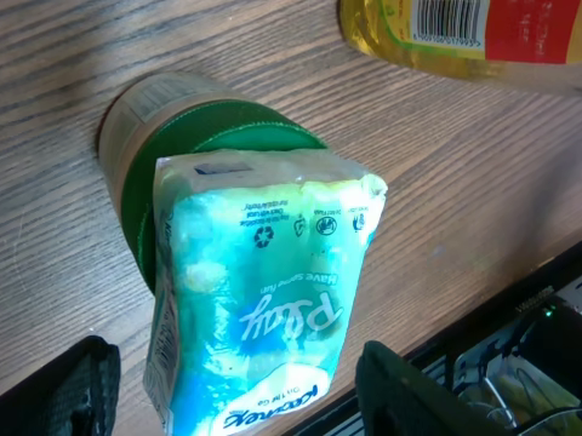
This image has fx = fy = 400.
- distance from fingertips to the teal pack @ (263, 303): 0.019 m
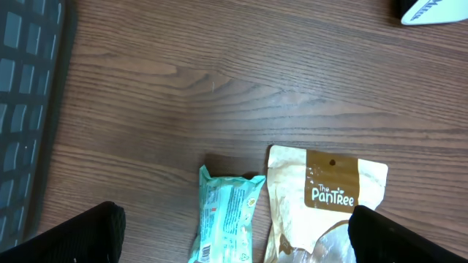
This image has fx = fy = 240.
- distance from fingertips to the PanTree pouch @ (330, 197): 0.213 m
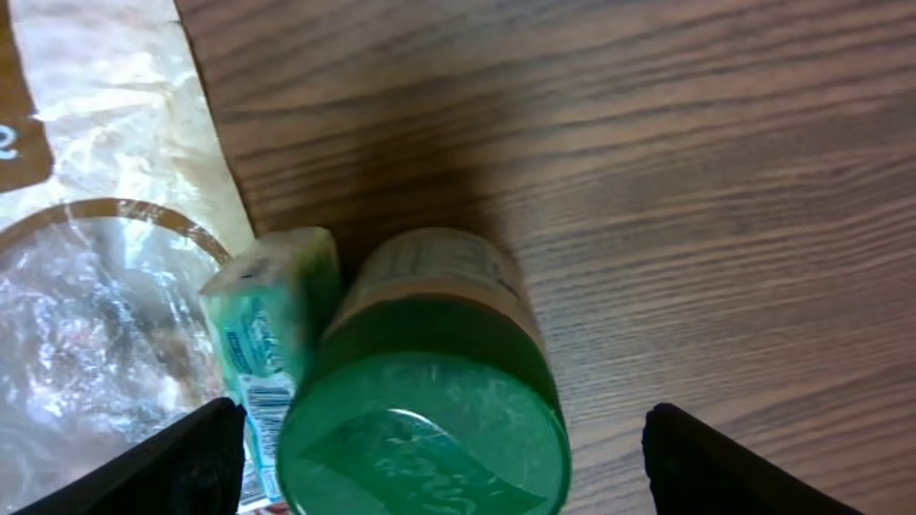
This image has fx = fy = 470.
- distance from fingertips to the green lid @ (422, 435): 0.006 m
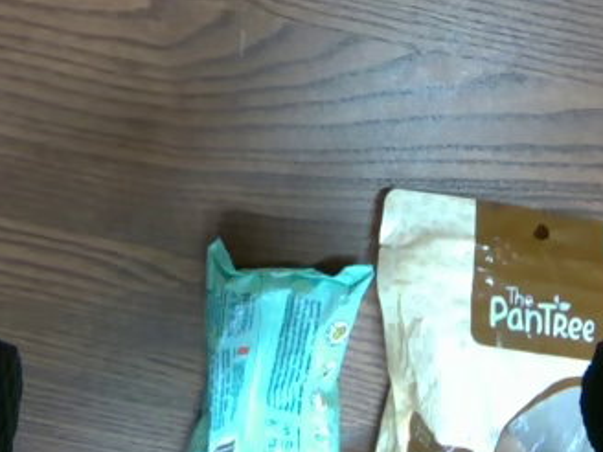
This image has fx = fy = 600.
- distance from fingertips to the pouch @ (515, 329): 0.206 m
